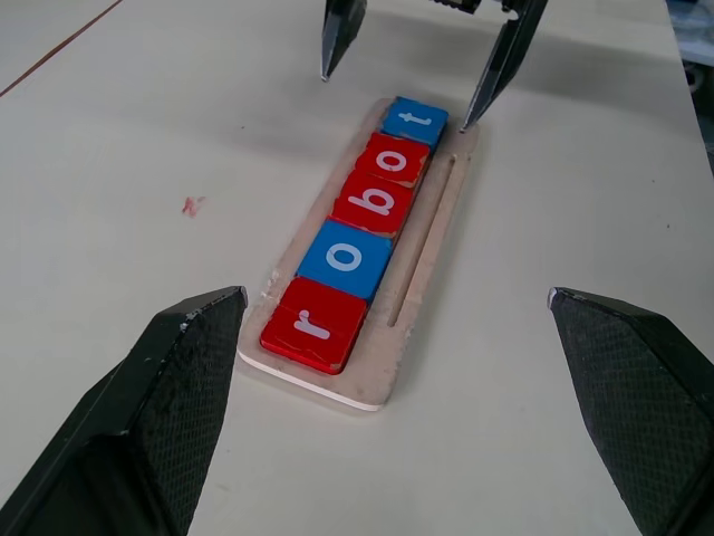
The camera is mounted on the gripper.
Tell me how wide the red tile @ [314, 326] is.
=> 31 mm
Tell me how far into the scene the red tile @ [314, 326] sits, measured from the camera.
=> 162 mm
